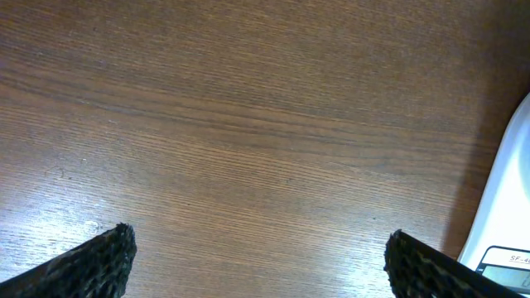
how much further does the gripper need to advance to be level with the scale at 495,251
8.5 centimeters
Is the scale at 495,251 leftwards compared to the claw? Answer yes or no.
No
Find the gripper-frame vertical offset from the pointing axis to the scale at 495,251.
9.4 centimeters down
